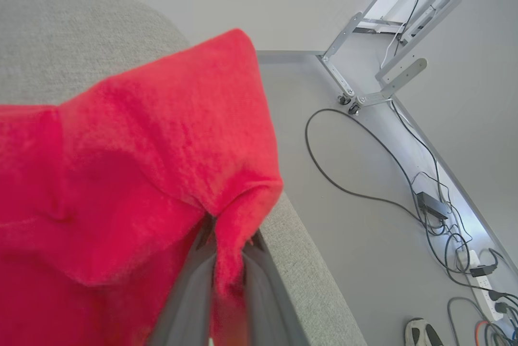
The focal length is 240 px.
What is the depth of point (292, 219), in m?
0.193
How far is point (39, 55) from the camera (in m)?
0.185
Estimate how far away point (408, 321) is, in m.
0.532
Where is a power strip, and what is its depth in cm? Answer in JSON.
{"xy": [486, 293], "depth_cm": 64.4}
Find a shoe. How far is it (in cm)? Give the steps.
Position in the image: (421, 331)
Endpoints: (404, 331), (435, 331)
Apparent span = 435 − 404 = 31 px
True span ≈ 6.3 cm
Distance from the camera = focal length × true span ÷ apparent span = 240 × 6.3 ÷ 31 = 48.8 cm
